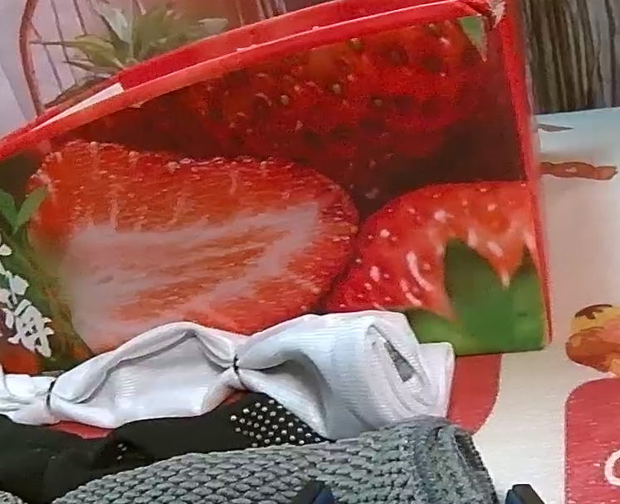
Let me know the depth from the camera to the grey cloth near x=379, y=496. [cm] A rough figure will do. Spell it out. Twelve centimetres.
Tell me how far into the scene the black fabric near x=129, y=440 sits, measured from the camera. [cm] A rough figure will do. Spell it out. Nineteen centimetres.
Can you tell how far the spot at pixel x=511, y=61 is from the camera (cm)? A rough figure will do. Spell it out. Eighteen centimetres.
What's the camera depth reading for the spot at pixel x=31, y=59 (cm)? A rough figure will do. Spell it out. Eighty-two centimetres.
